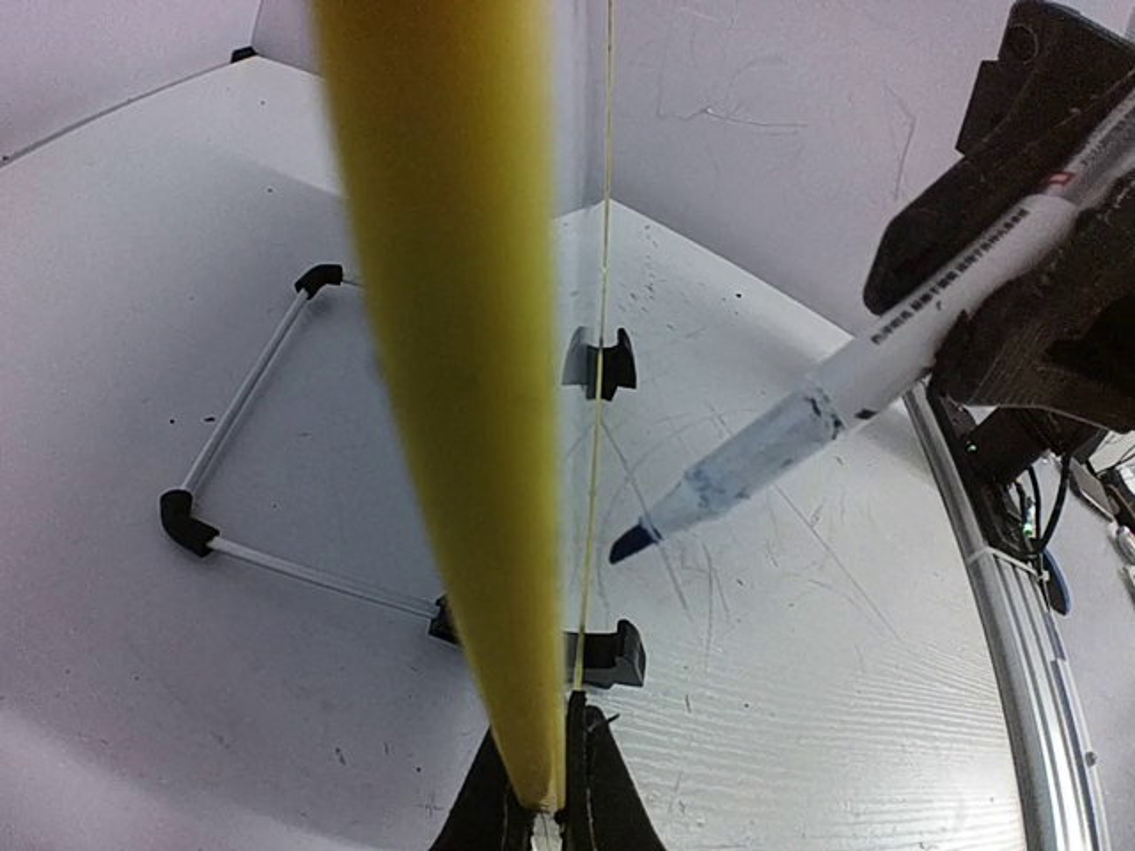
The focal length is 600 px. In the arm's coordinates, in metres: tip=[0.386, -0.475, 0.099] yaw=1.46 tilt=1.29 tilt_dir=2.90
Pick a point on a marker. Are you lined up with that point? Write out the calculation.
Marker: at (880, 364)
Spot straight below the gripper: (431, 800)
Offset right in the picture ≈ 0.013 m
Offset up in the picture ≈ 0.020 m
Picture right, in the arm's axes = (cos(yaw), sin(yaw)) = (cos(1.46), sin(1.46)) = (0.111, 0.994)
Picture up, in the arm's axes = (-sin(yaw), cos(yaw)) = (-0.994, 0.111)
Move = offset right * picture right + offset up * picture up = 0.013 * (0.111, 0.994) + 0.020 * (-0.994, 0.111) = (-0.018, 0.015) m
Target = tip + move = (0.386, -0.475) + (-0.018, 0.015) = (0.368, -0.460) m
Distance to move = sqrt((-0.018)^2 + 0.015^2) = 0.023 m
Lined up (within 0.02 m)? 0.023 >= 0.02, so no
